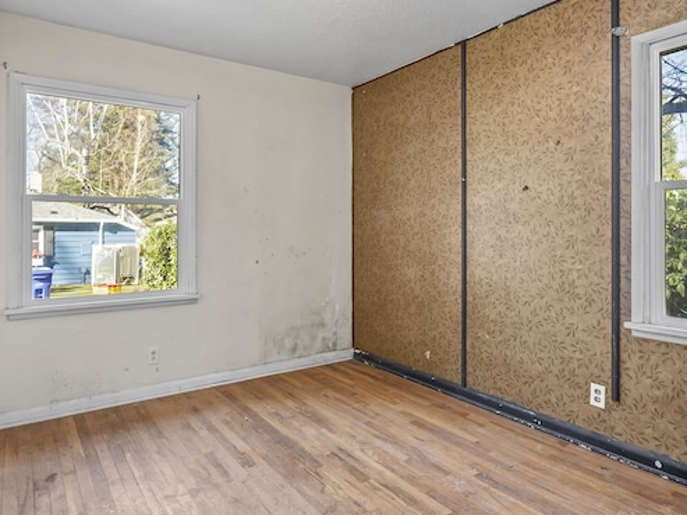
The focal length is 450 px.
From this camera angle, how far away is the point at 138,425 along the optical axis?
9.57 feet

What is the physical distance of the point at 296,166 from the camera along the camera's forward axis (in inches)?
166

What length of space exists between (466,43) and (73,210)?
315 centimetres

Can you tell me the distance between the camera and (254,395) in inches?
138

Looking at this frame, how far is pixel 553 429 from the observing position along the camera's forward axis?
118 inches

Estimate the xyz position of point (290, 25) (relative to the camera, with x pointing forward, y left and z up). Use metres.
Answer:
(3.14, 0.38, 1.62)

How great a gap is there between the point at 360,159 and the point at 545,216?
1.99 metres

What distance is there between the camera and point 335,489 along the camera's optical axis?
7.46 feet

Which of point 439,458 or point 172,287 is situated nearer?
point 439,458

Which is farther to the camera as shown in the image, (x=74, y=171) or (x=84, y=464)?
(x=74, y=171)

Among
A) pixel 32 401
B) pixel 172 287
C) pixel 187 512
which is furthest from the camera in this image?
pixel 172 287

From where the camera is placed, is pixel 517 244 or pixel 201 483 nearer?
pixel 201 483

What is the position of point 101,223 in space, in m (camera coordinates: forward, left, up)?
(3.22, 1.81, 0.25)

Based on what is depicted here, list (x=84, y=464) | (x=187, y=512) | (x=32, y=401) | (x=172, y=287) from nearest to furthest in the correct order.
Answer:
(x=187, y=512) < (x=84, y=464) < (x=32, y=401) < (x=172, y=287)

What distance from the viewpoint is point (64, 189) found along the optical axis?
10.0 feet

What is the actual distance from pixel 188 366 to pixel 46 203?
1.62 meters

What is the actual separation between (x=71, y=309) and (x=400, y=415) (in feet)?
8.01

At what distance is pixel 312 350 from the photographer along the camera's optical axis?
14.3 feet

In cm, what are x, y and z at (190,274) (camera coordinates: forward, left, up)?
(361, 126, -14)

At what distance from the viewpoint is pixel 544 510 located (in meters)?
2.17

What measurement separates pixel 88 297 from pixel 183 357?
2.84 feet

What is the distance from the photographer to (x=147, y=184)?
3.42 metres

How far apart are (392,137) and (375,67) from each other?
62 cm
